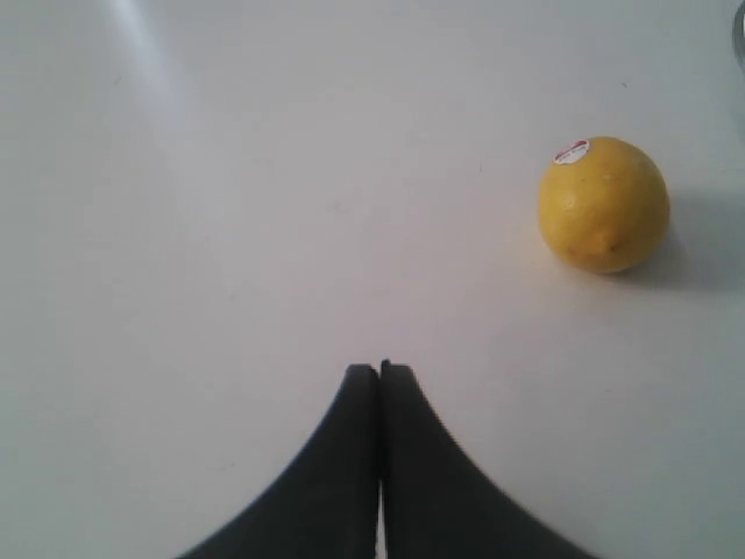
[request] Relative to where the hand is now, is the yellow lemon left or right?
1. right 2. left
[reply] 1.
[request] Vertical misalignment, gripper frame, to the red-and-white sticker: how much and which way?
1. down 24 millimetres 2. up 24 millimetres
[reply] 2.
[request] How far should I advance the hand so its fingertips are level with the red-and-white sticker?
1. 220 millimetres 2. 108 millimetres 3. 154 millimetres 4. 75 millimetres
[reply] 3.
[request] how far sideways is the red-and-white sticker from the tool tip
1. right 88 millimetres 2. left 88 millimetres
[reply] 1.
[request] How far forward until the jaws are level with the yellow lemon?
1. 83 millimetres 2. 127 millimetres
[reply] 2.
